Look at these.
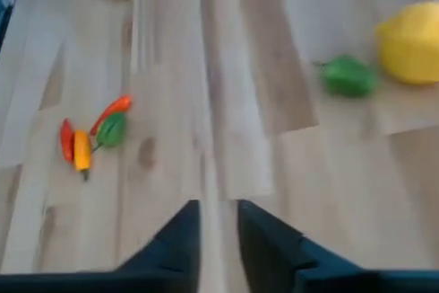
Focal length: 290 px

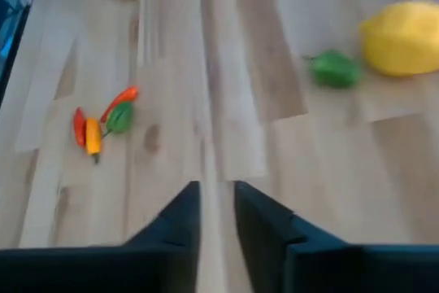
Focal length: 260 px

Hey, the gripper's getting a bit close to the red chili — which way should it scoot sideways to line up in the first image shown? Left.
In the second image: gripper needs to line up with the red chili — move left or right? Left.
